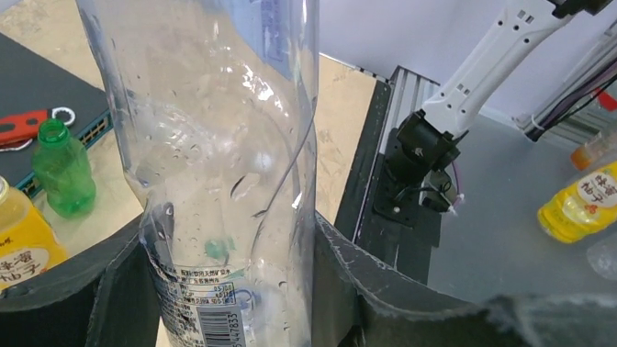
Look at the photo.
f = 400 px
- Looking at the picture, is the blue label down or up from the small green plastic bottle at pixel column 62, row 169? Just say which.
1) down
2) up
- 2)
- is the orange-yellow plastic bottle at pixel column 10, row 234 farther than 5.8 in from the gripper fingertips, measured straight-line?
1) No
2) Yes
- 2)
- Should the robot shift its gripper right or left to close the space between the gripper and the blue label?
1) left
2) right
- 2)
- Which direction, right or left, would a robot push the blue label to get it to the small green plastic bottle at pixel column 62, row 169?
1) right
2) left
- 2)
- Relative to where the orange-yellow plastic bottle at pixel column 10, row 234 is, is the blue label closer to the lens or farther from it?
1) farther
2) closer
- 2)
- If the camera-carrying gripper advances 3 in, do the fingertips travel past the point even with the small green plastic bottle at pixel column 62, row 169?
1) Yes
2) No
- 2)
